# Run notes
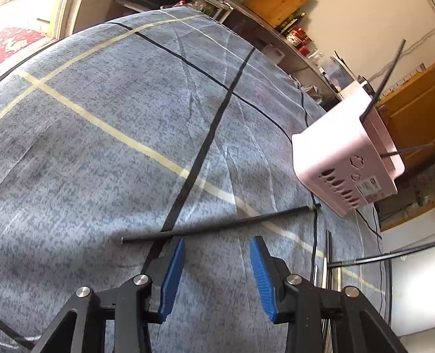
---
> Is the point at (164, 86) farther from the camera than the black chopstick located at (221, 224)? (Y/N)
Y
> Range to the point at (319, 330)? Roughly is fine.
roughly 4 cm
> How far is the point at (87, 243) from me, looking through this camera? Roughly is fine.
roughly 9 cm
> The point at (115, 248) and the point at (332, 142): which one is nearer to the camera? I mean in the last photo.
the point at (115, 248)
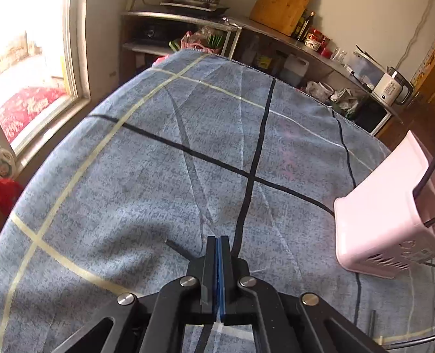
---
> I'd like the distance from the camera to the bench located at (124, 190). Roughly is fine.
roughly 17 cm
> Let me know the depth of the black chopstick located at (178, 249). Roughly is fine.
roughly 15 cm
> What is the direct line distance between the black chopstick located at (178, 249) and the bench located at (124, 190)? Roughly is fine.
roughly 7 cm
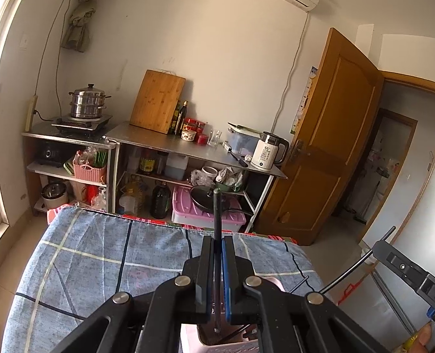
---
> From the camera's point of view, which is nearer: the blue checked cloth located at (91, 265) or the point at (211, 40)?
the blue checked cloth located at (91, 265)
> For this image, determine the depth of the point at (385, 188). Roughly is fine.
roughly 285 cm
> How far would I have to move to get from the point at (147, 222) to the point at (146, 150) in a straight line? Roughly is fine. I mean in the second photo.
roughly 8 cm
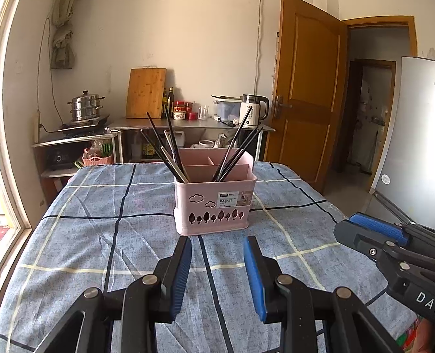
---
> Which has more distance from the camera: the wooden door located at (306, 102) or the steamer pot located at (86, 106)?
the wooden door
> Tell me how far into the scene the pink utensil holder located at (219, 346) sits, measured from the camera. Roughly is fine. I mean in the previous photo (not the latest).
roughly 19 cm
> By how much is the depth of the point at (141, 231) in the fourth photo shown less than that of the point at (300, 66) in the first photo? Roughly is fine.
96 cm
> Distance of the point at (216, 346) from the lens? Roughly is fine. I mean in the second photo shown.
roughly 11 cm
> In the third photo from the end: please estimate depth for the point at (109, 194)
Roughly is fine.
roughly 16 cm
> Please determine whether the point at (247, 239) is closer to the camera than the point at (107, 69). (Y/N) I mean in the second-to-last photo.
Y
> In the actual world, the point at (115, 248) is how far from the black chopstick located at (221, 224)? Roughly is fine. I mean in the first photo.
roughly 8 cm
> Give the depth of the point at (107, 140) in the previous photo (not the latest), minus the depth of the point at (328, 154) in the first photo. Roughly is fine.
80 cm
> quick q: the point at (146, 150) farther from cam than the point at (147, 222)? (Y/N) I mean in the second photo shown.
Y
